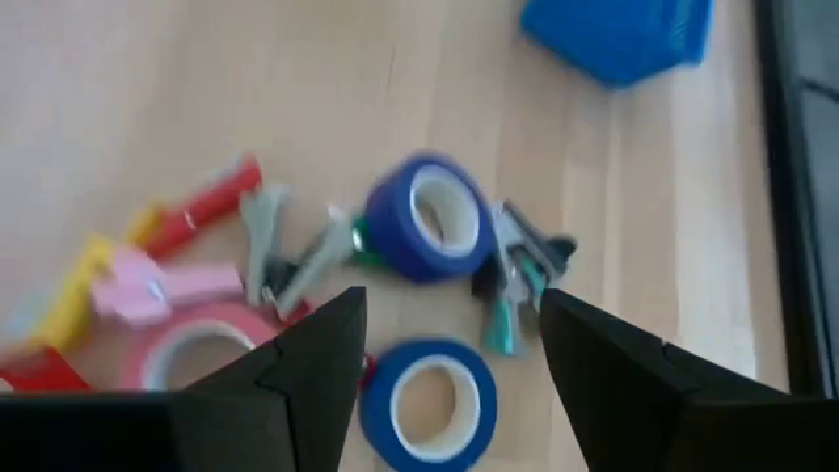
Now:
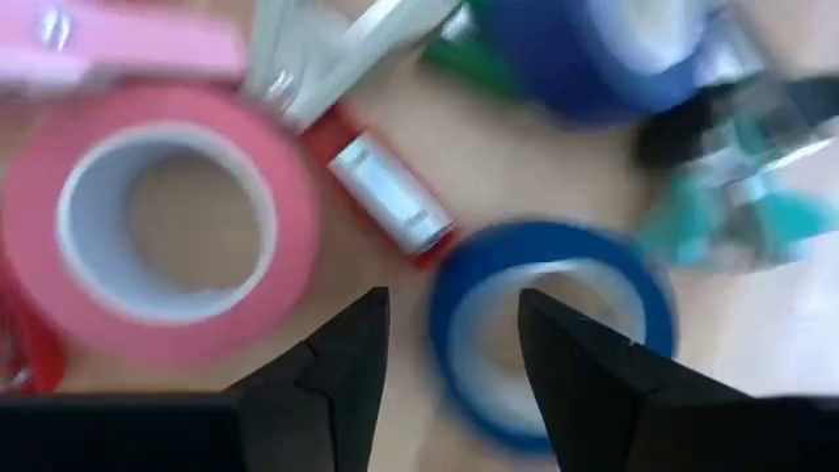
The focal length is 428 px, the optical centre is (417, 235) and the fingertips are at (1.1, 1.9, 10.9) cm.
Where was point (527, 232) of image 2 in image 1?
[411, 347]
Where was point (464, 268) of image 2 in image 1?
[378, 377]
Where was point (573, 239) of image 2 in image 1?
[436, 351]
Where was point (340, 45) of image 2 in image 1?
[299, 268]
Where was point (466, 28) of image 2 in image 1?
[366, 247]
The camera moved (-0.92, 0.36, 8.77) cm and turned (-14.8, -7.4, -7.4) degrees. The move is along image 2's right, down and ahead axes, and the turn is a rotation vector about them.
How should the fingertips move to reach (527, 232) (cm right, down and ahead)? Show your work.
In image 1: (411, 347)
Lens distortion: small
With the camera's turn undone = (411, 347) rotated by (14.8, 7.4, 7.4) degrees = (459, 236)
Shift in x = 459 - 527 = -68 px
Pixels from centre = 459 - 417 = 42 px
Depth = (focal length × move right - pixels from centre × move ahead) / shift = (428 × (-0.92) - 42 × 8.77) / (-68) = (-393.76 - 368.34) / (-68) = -762.1 / (-68) = 11.2 cm
Right of the camera = (x - centre x) × depth / focal length = (527 - 417) × 11.2 / 428 = 2.9 cm
Down from the camera = (y - centre y) × depth / focal length = (232 - 235) × 11.2 / 428 = -0.1 cm
Offset = (right, down, depth) - fingertips = (2.9, -0.1, 11.2) - (1.1, 1.9, 10.9) = (1.8, -2.0, 0.3) cm
Between the fingers? maybe
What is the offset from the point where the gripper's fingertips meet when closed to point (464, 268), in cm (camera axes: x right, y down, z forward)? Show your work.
In image 1: (378, 377)
Lens distortion: small
With the camera's turn undone = (378, 377) rotated by (14.8, 7.4, 7.4) degrees = (424, 259)
Shift in x = 424 - 464 = -40 px
Pixels from centre = 424 - 417 = 7 px
Depth = (focal length × move right - pixels from centre × move ahead) / shift = (428 × (-0.92) - 7 × 8.77) / (-40) = (-393.76 - 61.39) / (-40) = -455.15 / (-40) = 11.4 cm
Right of the camera = (x - centre x) × depth / focal length = (464 - 417) × 11.4 / 428 = 1.3 cm
Down from the camera = (y - centre y) × depth / focal length = (268 - 235) × 11.4 / 428 = 0.9 cm
Offset = (right, down, depth) - fingertips = (1.3, 0.9, 11.4) - (1.1, 1.9, 10.9) = (0.2, -1.0, 0.5) cm
Between the fingers? maybe
